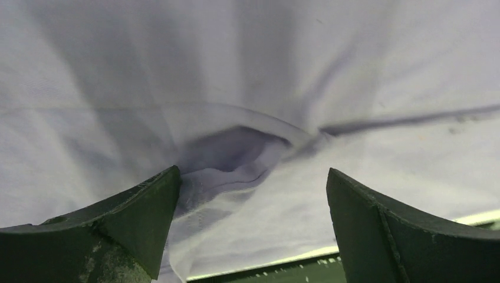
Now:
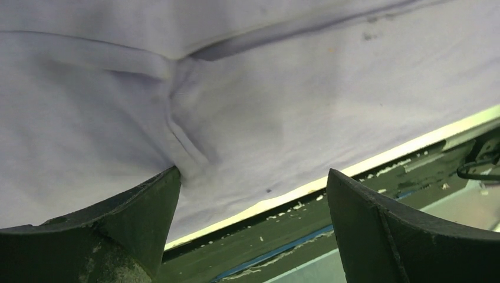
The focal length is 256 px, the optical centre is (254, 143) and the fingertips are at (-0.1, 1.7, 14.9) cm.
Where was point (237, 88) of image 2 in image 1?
[344, 157]
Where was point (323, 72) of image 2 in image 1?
[409, 153]
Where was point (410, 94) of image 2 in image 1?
[475, 179]
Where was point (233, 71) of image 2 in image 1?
[348, 144]
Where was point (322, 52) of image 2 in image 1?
[414, 138]
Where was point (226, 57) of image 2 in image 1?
[345, 134]
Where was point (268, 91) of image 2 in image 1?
[363, 162]
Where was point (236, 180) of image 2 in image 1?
[312, 226]
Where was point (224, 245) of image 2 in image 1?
[275, 278]
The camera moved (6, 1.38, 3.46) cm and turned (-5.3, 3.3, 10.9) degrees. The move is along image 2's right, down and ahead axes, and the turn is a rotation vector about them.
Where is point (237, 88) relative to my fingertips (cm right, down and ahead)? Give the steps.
Match in image 1: (344, 157)
Lens distortion: small
Without the rotation = (344, 157) rotated by (5.3, -3.3, -10.9) degrees = (327, 118)
Parallax in x = 327 - 237 = 90 px
Pixels from centre = 327 - 254 = 73 px
Depth = (focal length × move right - pixels from centre × move ahead) / parallax = (256 × 6 - 73 × 3.46) / 90 = (1536 - 252.58) / 90 = 1283.42 / 90 = 14.3 cm
Right of the camera = (x - centre x) × depth / focal length = (237 - 254) × 14.3 / 256 = -0.9 cm
Down from the camera = (y - centre y) × depth / focal length = (88 - 143) × 14.3 / 256 = -3.1 cm
From the fingertips = (right, down, depth) - fingertips = (-0.9, -3.1, 14.3) - (-0.1, 1.7, 14.9) = (-0.8, -4.8, -0.6) cm
Would closing now pinch that exact spot? no
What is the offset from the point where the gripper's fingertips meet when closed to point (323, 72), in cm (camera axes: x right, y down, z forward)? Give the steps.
Match in image 1: (409, 153)
Lens distortion: small
Without the rotation = (409, 153) rotated by (5.3, -3.3, -10.9) degrees = (387, 102)
Parallax in x = 387 - 323 = 64 px
Pixels from centre = 387 - 254 = 133 px
Depth = (focal length × move right - pixels from centre × move ahead) / parallax = (256 × 6 - 133 × 3.46) / 64 = (1536 - 460.18) / 64 = 1075.82 / 64 = 16.8 cm
Right of the camera = (x - centre x) × depth / focal length = (323 - 254) × 16.8 / 256 = 4.5 cm
Down from the camera = (y - centre y) × depth / focal length = (72 - 143) × 16.8 / 256 = -4.7 cm
From the fingertips = (right, down, depth) - fingertips = (4.5, -4.7, 16.8) - (-0.1, 1.7, 14.9) = (4.6, -6.4, 1.9) cm
Would closing now pinch that exact spot? no
